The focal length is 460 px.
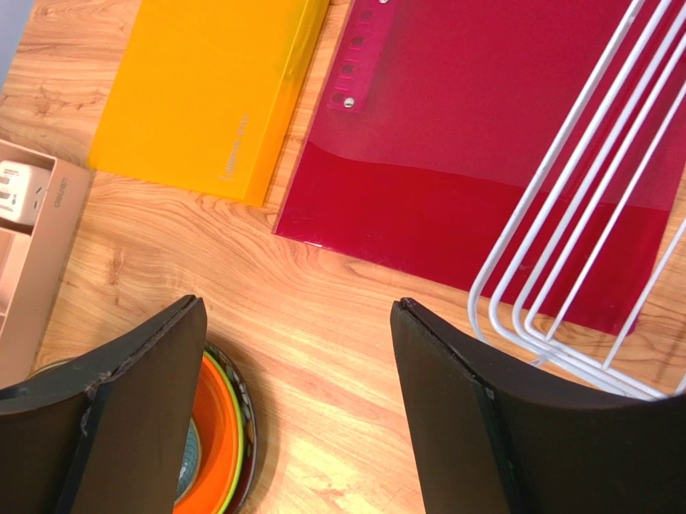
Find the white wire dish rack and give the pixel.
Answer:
(586,215)

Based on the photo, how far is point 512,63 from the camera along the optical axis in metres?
0.317

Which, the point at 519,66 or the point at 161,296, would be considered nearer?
the point at 519,66

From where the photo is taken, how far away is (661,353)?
0.265 meters

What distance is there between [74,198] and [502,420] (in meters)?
0.495

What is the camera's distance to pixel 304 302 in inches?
13.64

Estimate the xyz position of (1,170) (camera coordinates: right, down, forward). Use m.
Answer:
(-0.334, -0.085, 0.416)

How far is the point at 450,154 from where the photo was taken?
12.67 inches

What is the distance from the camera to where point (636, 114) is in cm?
28.7

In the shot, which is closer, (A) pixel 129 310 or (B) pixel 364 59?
(B) pixel 364 59

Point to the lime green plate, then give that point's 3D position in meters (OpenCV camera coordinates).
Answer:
[240, 437], at (-0.072, 0.125, 0.314)

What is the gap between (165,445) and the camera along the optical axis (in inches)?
4.21

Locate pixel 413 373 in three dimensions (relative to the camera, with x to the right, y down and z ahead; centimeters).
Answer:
(1.8, 3.0, 12.2)

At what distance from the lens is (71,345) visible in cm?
43.0

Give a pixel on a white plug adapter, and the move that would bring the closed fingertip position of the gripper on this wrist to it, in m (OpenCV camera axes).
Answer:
(17, 188), offset (-0.296, -0.083, 0.261)

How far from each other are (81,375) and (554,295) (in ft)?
0.881

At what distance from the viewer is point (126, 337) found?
0.344 ft

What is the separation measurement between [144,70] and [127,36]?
0.064m

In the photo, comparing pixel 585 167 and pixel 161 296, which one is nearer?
pixel 585 167

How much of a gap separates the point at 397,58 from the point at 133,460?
330 millimetres
